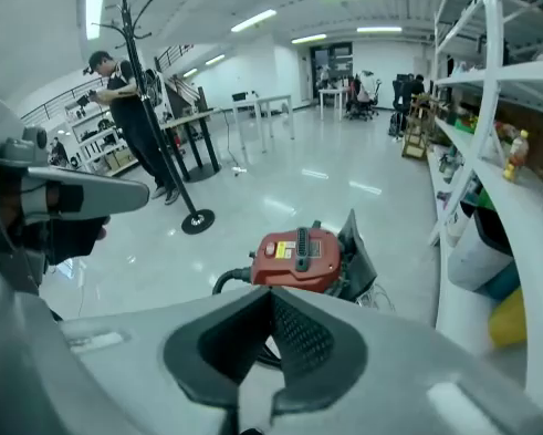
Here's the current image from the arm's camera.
how far the vacuum cleaner at (301, 269) from the label at (284, 249)
A rough figure will do. Answer in a sentence.
The distance from the vacuum cleaner at (301, 269) to the label at (284, 249) is 0.1 meters.

How far is the surface at (404, 242) from the surface at (362, 74)? A rough figure will do. Answer in a sentence.
A string stretched from the surface at (404, 242) to the surface at (362, 74) would measure 4.0 meters.

the camera and the label at (284, 249) less than 0.27 meters apart? (yes/no)
No.

Checking: how far is the surface at (179, 250) from the surface at (347, 175)? A rough figure will do. Answer in a sentence.
Measured point to point, the surface at (179, 250) and the surface at (347, 175) are 1.7 meters apart.

Need the farther of the vacuum cleaner at (301, 269) and the surface at (362, 74) from the camera. Answer in a sentence.
From the camera's viewpoint, the farther of the vacuum cleaner at (301, 269) and the surface at (362, 74) is the surface at (362, 74).

I want to know how far the surface at (347, 175) is from the camera. A rough figure will do. Answer in a sentence.
The surface at (347, 175) appears at a camera distance of 1.6 meters.

Depth check: which is nearer the camera, the surface at (179, 250) or the surface at (258, 163)? Answer in a sentence.
In this photo, of the surface at (179, 250) and the surface at (258, 163), the one closer to the camera is the surface at (179, 250).

Which is closer to the camera if you compare the surface at (275, 128) and the surface at (404, 242)? Answer in a sentence.
For the surface at (275, 128) versus the surface at (404, 242), closer to the camera is the surface at (404, 242).

